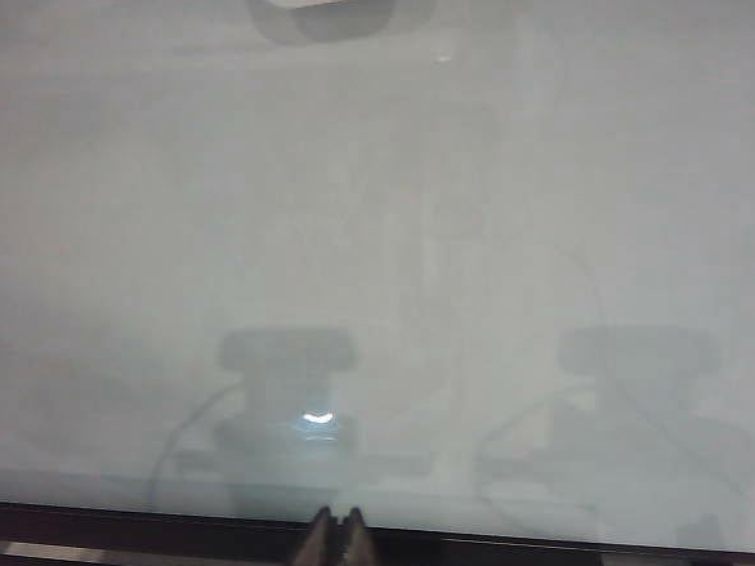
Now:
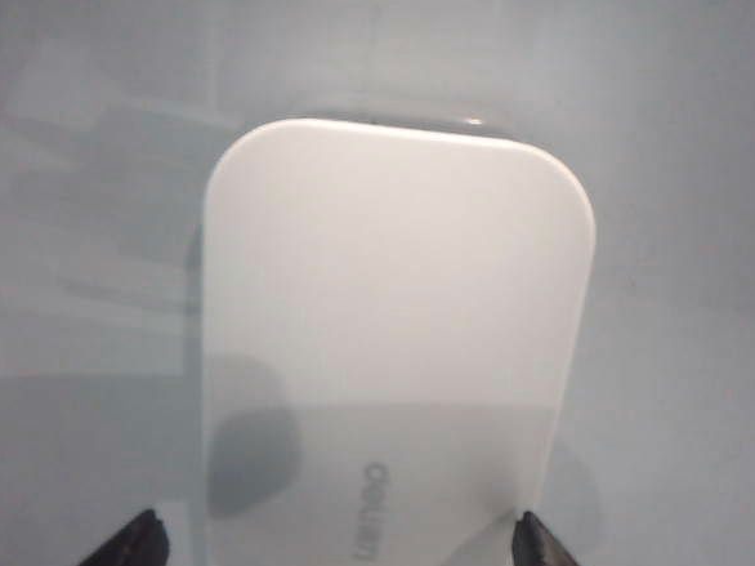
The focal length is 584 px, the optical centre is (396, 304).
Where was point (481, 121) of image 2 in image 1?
out of view
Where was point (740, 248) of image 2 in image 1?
out of view
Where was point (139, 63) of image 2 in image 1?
out of view
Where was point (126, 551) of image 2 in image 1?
on the gripper
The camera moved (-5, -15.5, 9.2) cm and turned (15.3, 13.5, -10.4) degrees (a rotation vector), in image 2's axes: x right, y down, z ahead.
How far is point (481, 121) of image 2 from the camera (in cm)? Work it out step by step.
Same point in image 1: out of view, so can't triangulate
Depth ≈ 9.9 cm
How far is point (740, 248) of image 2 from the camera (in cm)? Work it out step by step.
Same point in image 1: out of view, so can't triangulate
Depth ≈ 10.6 cm
